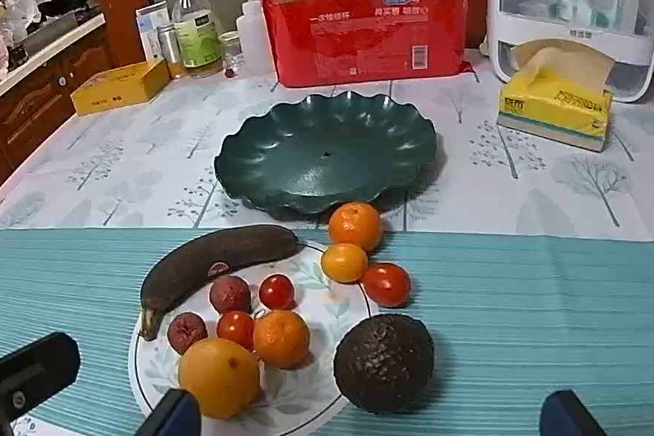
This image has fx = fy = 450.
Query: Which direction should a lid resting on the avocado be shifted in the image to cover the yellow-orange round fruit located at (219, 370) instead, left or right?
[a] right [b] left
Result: b
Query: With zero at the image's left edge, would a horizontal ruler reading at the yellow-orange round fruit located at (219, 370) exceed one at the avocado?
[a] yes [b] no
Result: b
